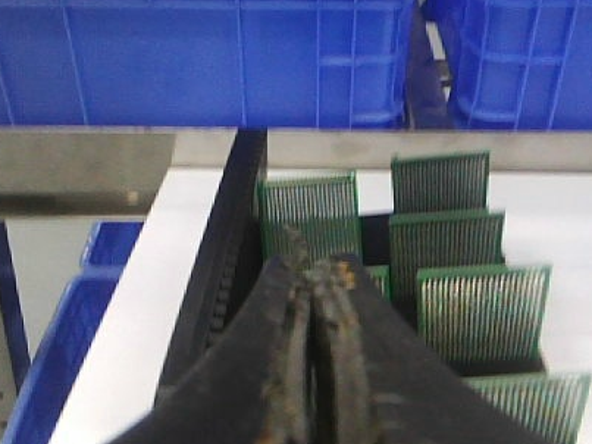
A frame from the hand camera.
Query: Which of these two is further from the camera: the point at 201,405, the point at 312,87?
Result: The point at 312,87
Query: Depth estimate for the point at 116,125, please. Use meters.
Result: ~0.621 meters
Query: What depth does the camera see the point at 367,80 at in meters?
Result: ~0.583 meters
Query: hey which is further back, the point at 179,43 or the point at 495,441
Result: The point at 179,43
